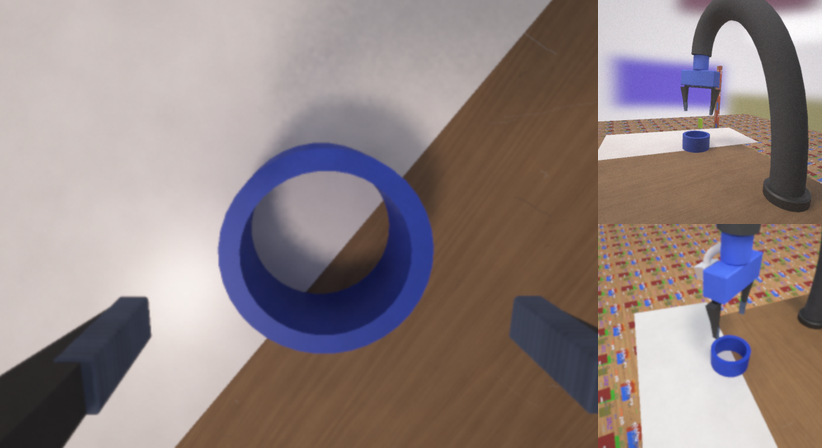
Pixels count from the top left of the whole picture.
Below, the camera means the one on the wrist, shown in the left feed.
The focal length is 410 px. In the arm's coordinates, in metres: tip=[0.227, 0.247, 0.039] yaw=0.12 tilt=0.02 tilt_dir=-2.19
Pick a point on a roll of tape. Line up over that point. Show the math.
Roll of tape: pixel (342, 308)
Going straight down, the gripper lands at: (314, 215)
Error right in the image ≈ 0.014 m
Error up in the image ≈ -0.044 m
Image right, in the arm's axes = (cos(yaw), sin(yaw)) = (cos(0.12), sin(0.12)) = (0.993, 0.120)
Image up, in the arm's axes = (-sin(yaw), cos(yaw)) = (-0.120, 0.993)
Move = error right × image right + error up × image up = 0.014 × (0.993, 0.120) + (-0.044) × (-0.120, 0.993) = (0.019, -0.042) m
Goal = tip + move = (0.227, 0.247) + (0.019, -0.042) = (0.246, 0.205) m
Distance to move = √(0.019² + (-0.042)²) = 0.046 m
Lined up to begin with (within 0.02 m)? 0.046 ≥ 0.02, so no
